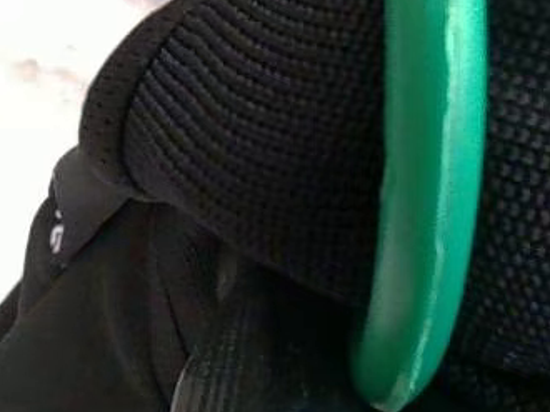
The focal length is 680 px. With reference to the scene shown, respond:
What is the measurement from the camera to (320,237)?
0.199 ft

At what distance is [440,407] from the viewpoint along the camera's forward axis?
0.201ft

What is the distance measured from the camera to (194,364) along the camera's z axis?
0.213 feet

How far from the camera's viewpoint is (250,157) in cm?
6.3

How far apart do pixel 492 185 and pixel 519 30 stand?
13 mm

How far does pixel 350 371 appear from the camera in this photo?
61mm

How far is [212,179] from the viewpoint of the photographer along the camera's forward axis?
0.214 feet

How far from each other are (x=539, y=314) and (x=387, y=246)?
0.053 feet

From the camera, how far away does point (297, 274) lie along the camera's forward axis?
6.4 centimetres

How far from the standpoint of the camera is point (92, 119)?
81 millimetres

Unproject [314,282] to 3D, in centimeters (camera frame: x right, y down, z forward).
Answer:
(0.4, 0.7, 6.3)

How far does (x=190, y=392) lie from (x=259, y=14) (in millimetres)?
36

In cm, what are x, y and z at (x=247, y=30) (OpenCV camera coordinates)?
(-0.3, -1.7, 6.3)

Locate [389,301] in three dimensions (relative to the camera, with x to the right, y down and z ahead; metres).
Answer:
(0.009, 0.008, 0.054)

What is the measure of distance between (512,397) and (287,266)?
23mm

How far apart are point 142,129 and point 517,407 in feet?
0.152

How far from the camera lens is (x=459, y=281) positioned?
0.052 meters
